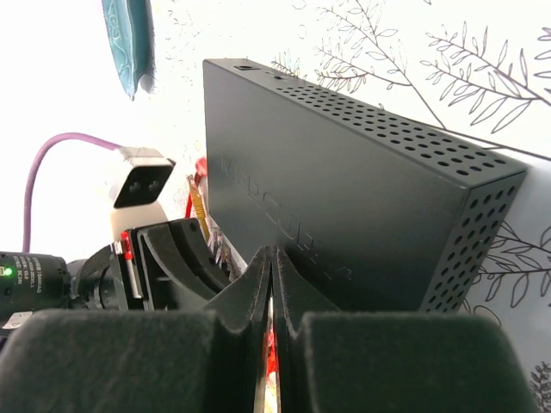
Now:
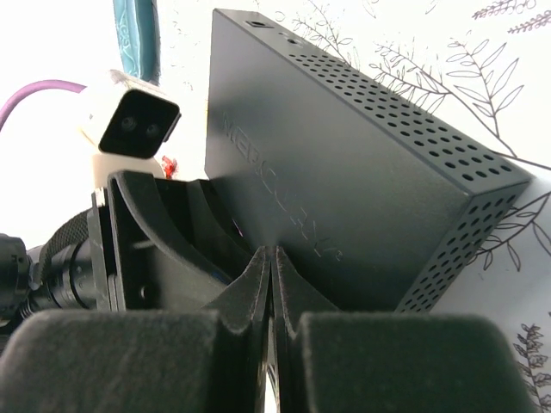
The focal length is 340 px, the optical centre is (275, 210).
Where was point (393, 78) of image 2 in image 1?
[453, 79]
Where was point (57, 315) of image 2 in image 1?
on the gripper
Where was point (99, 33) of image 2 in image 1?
[87, 23]
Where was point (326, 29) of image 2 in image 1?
[361, 18]
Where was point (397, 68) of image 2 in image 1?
[460, 66]
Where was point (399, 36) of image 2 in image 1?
[464, 27]
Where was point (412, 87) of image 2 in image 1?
[482, 90]
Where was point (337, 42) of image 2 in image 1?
[376, 34]
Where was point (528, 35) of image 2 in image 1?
out of view
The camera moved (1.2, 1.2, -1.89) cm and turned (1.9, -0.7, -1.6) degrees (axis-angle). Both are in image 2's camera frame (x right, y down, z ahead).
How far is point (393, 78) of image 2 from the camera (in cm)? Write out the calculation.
Match in image 1: (453, 79)
Lens distortion: small
With the camera's turn undone = (453, 79) rotated by (-1.9, 0.7, 1.6) degrees = (460, 96)
Shift in x = 460 - 393 = 67 px
Pixels from centre = 460 - 275 = 185 px
Depth = (focal length * move right - pixels from centre * move ahead) / shift = (340 * 1.2 - 185 * (-1.89)) / 67 = (408 - (-349.65)) / 67 = 757.65 / 67 = 11.3 cm
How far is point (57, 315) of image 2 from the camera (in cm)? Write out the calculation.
Match in image 1: it moves with the camera, so can't triangulate
Depth by eye: about 3.4 cm
